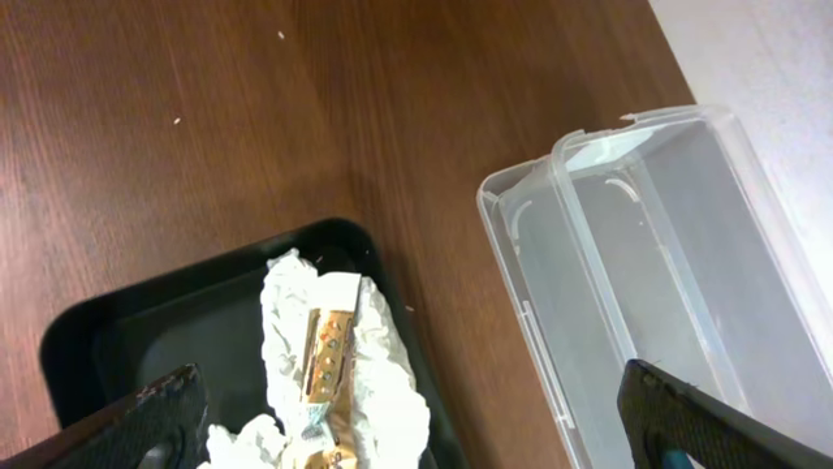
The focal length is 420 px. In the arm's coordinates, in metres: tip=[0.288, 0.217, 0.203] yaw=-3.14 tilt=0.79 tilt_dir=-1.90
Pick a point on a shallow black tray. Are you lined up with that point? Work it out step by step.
Shallow black tray: pixel (180, 319)
Going straight down, the gripper lands at: (326, 365)
Offset right in the image ≈ -0.090 m
Offset up in the image ≈ 0.026 m
Image right, in the arm's axes = (cos(yaw), sin(yaw)) = (cos(-3.14), sin(-3.14)) = (-1.000, -0.002)
Image up, in the arm's axes = (-sin(yaw), cos(yaw)) = (0.002, -1.000)
Move = offset right * image right + offset up * image up = -0.090 * (-1.000, -0.002) + 0.026 * (0.002, -1.000) = (0.090, -0.026) m
New position = tip + move = (0.288, 0.217) + (0.090, -0.026) = (0.378, 0.191) m
Distance to move = sqrt(0.090^2 + (-0.026)^2) = 0.094 m
Lined up (within 0.02 m)? 0.094 >= 0.02, so no
